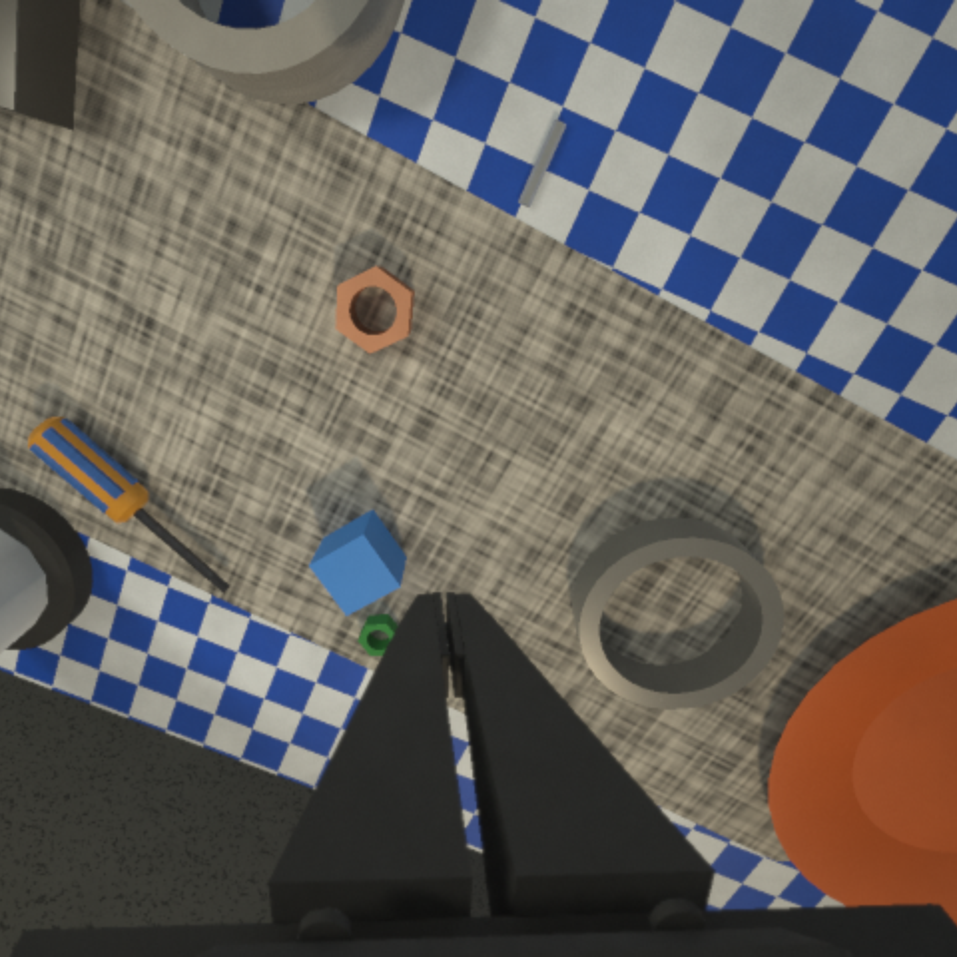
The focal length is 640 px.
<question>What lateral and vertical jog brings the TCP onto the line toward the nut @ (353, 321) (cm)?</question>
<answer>left 2.8 centimeters and up 4.1 centimeters</answer>
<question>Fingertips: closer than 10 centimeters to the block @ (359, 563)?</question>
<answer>no</answer>
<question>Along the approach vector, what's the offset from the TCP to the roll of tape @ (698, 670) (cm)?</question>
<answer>15.1 centimeters</answer>
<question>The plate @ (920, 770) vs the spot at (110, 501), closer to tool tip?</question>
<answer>the spot at (110, 501)</answer>
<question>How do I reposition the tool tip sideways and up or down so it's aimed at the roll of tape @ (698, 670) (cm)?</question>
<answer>right 14.5 centimeters and down 13.4 centimeters</answer>
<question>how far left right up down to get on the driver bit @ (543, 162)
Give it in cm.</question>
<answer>right 5.2 centimeters and up 10.5 centimeters</answer>
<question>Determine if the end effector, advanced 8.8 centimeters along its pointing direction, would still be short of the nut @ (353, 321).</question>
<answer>yes</answer>
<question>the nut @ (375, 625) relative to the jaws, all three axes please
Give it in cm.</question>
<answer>left 2.2 centimeters, down 11.5 centimeters and forward 17.0 centimeters</answer>
